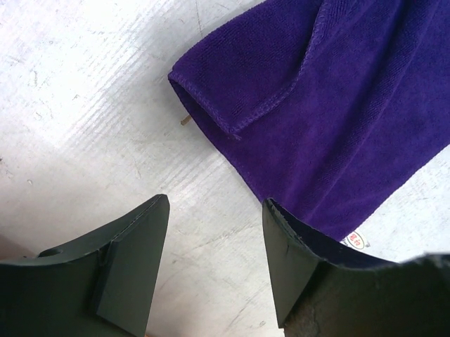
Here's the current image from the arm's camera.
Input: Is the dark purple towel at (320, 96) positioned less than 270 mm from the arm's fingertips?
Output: yes
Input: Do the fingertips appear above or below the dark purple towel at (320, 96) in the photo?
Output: below
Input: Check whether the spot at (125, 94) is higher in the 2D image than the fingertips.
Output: yes
